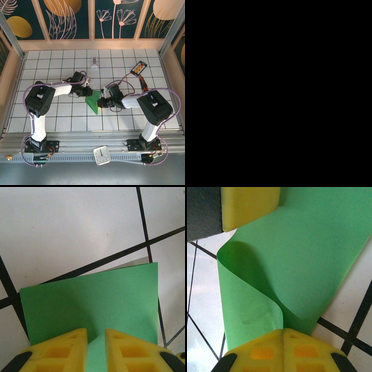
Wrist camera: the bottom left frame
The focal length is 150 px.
How far forward, along the gripper's axis, is the flat green sheet at [97, 295] from the tips of the jaws?
=> 0.011 m.
From the wrist camera's point of view, how high or low is the flat green sheet at [97, 295] relative to the gripper's aim?
A: 0.023 m up
B: 0.023 m down
=> A
